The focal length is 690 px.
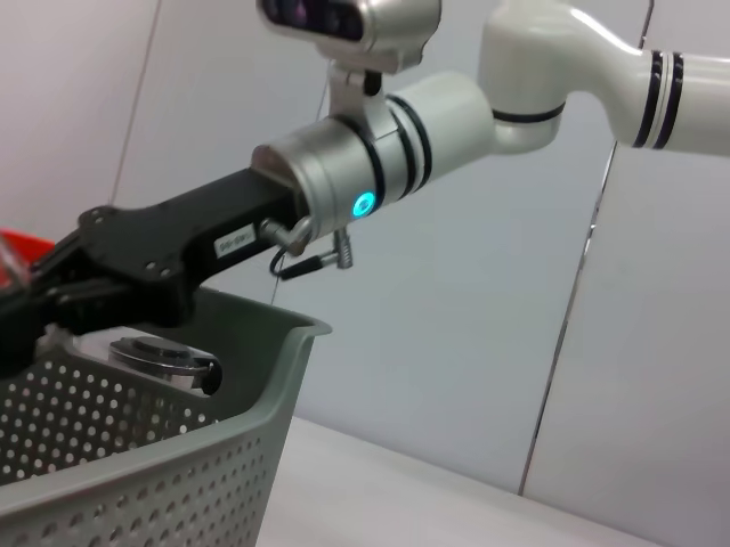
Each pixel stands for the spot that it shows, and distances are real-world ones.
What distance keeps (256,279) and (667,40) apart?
60.4 cm

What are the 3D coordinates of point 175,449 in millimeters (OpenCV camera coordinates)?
(-60, 57, 232)

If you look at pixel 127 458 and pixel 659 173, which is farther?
pixel 659 173

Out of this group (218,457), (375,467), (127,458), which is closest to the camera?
(127,458)

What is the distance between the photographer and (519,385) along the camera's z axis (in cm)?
86.3

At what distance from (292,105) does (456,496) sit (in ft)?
1.804

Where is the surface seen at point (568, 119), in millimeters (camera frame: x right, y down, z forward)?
(261, -197, 863)

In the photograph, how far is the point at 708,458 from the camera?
2.600 ft

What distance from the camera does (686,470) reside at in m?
0.799

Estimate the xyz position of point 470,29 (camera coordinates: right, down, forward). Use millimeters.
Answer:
(147, -324, 908)

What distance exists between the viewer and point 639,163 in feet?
2.737

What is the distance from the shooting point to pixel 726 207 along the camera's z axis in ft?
2.630

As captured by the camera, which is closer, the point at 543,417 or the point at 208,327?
the point at 208,327

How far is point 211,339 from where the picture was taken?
41.2cm

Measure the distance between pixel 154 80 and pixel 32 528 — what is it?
91.2 cm

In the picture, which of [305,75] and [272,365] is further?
[305,75]

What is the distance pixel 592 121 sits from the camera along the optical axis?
2.802 ft

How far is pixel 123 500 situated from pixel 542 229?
72.2 cm

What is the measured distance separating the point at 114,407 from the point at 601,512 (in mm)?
620

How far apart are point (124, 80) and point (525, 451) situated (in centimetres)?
66.6

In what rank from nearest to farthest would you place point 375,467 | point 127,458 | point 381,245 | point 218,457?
point 127,458, point 218,457, point 375,467, point 381,245

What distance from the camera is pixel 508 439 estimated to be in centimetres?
86.4

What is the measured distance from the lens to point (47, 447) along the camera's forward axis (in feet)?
1.426
